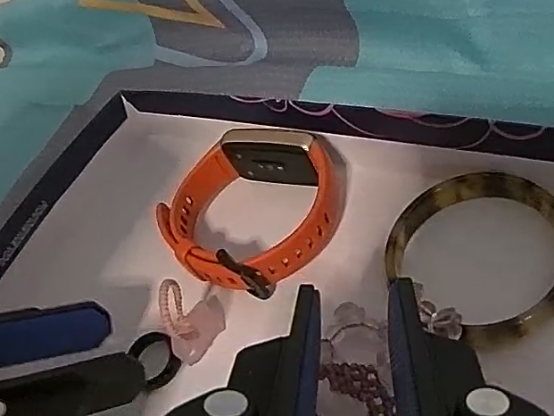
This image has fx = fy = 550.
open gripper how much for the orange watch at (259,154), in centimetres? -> That'd be about 6 cm.
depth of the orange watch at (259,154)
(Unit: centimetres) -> I'd say 21 cm.
